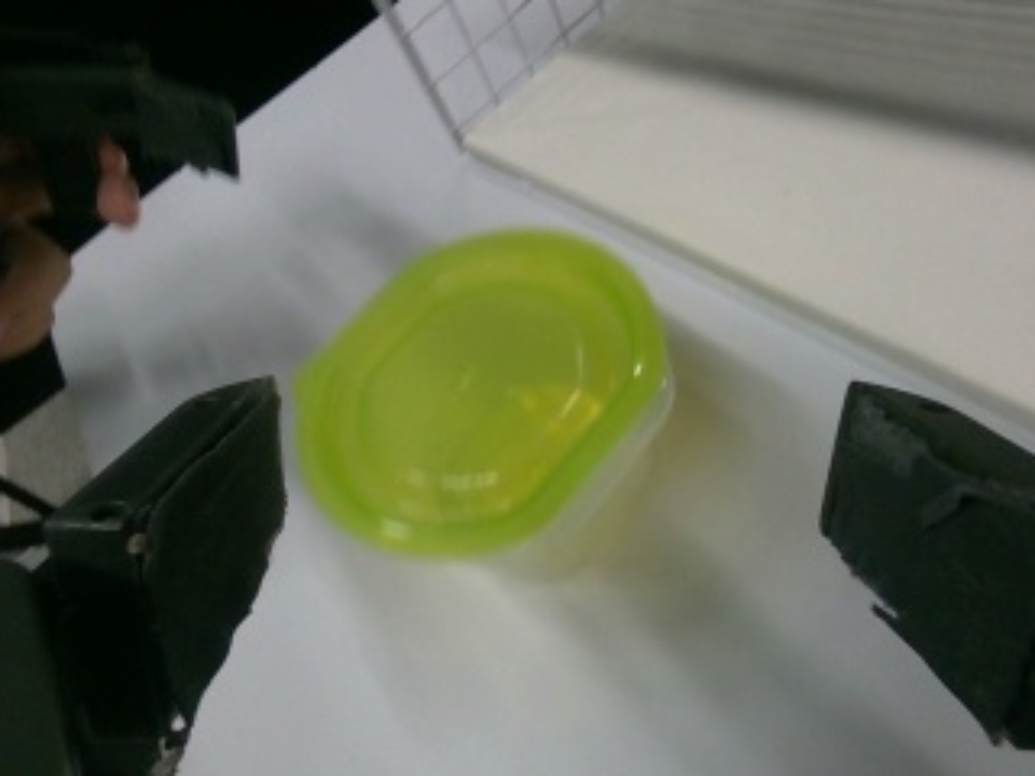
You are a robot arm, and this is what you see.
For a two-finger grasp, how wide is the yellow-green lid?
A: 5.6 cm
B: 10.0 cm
B
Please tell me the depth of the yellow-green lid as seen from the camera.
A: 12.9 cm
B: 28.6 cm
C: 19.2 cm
C
